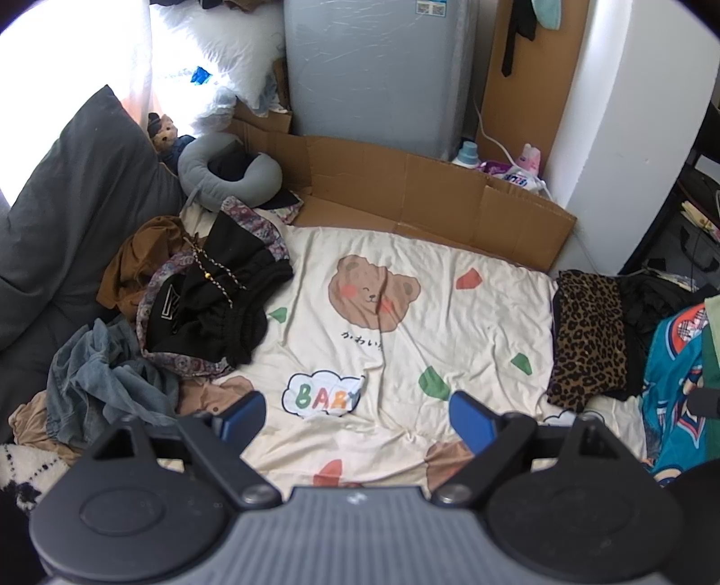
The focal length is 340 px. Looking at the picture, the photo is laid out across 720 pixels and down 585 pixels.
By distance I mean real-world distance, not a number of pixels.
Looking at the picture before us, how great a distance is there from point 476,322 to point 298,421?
422 millimetres

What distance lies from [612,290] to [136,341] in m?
1.104

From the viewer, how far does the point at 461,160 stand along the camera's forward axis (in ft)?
2.560

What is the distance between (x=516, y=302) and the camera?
733 millimetres

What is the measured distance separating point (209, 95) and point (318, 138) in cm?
34.1

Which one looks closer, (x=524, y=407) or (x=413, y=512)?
(x=413, y=512)

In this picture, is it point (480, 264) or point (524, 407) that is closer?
point (524, 407)

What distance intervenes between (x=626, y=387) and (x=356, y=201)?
33.78 inches

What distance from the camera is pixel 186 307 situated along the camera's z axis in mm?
624

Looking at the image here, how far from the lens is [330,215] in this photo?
0.936 metres

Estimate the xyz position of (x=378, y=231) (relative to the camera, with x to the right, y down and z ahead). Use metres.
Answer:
(0.051, -0.223, 0.862)

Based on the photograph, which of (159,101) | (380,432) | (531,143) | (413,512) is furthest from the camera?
(531,143)

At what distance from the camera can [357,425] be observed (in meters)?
0.568

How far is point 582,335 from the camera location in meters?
0.603

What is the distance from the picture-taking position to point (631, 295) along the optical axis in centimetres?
66.4

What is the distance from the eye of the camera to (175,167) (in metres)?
0.754

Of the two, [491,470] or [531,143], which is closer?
[491,470]

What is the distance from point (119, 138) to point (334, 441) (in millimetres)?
814

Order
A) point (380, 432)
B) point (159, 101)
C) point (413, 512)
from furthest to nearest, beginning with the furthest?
point (159, 101)
point (380, 432)
point (413, 512)

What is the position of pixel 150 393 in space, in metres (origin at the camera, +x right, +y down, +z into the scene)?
(-0.357, 0.132, 0.489)

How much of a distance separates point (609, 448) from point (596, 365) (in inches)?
26.58

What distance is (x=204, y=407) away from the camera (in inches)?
22.81

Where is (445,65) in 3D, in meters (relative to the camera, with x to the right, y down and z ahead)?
(0.192, -0.558, 0.579)
